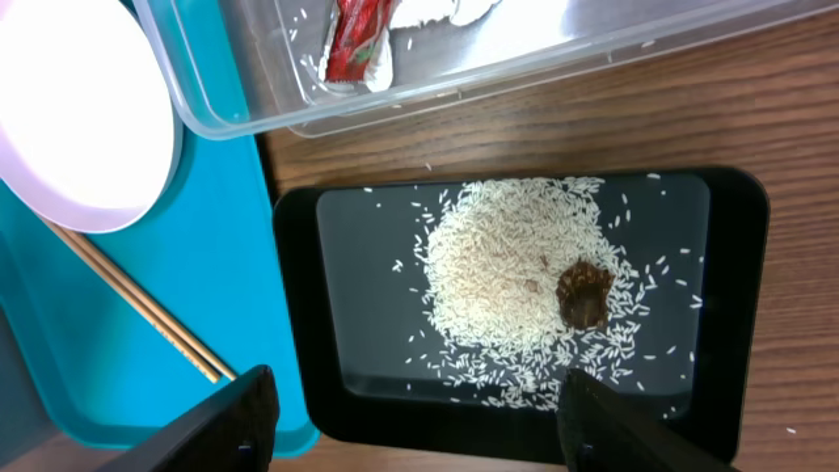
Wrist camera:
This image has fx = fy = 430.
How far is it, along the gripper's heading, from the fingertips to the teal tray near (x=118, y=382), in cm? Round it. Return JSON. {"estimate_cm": 23}
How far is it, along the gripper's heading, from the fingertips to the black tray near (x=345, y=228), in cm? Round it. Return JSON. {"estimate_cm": 20}
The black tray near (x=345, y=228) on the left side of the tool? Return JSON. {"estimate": true}
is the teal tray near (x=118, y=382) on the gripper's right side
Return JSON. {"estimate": false}
